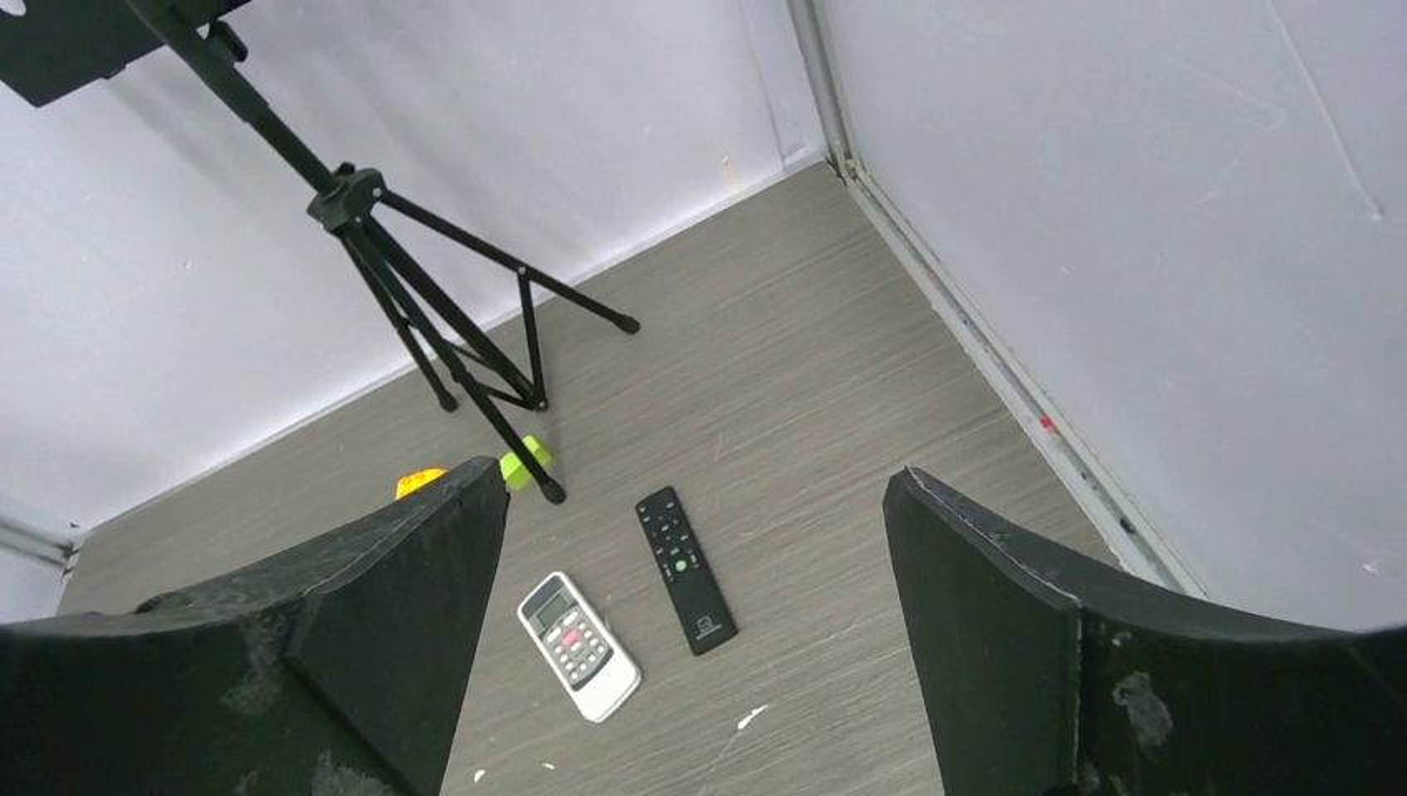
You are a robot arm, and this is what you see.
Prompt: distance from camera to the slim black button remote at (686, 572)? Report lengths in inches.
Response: ~23.4 inches

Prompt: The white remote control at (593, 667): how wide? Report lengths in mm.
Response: ~58 millimetres

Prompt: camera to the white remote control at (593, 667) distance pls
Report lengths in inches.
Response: ~23.0 inches

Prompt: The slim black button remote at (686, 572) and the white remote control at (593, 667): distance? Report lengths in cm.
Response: ~10.7 centimetres

